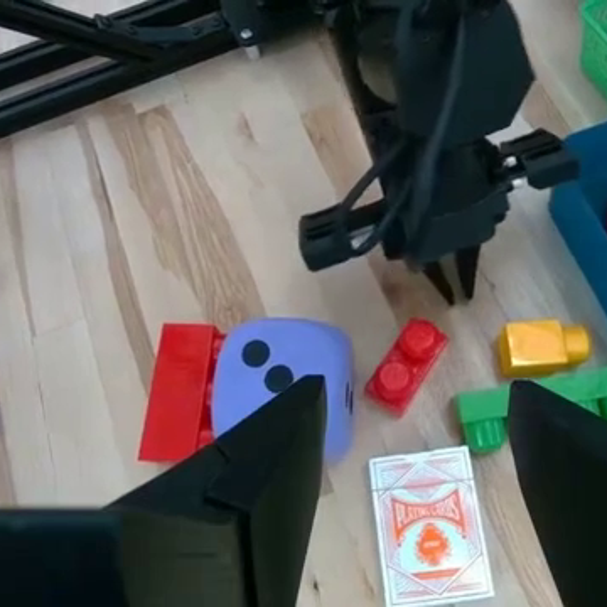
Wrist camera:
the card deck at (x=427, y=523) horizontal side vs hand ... Right.
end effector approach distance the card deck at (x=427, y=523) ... 17.9 cm.
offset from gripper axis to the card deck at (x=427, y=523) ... Right by 2.8 cm; down by 19.4 cm.
